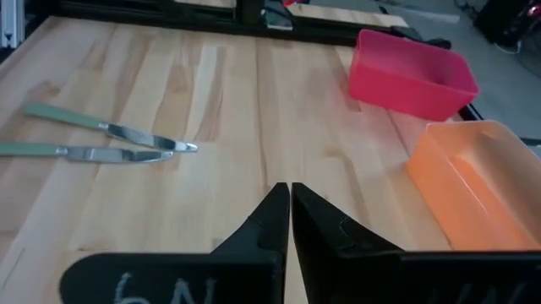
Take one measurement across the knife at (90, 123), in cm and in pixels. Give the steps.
Real span ≈ 22.2 cm
Edge pixels: (26, 106), (194, 151)
Apparent span = sqrt((194 - 26)^2 + (151 - 106)^2) = 174 px
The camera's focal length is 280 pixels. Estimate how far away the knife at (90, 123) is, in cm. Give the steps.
Distance = focal length * real span / apparent span = 280 * 22.2 / 174 = 35.7 cm
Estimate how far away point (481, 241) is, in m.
0.271
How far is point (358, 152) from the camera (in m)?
0.382
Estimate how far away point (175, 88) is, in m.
0.414
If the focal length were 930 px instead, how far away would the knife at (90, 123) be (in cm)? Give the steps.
Distance = focal length * real span / apparent span = 930 * 22.2 / 174 = 118.7 cm
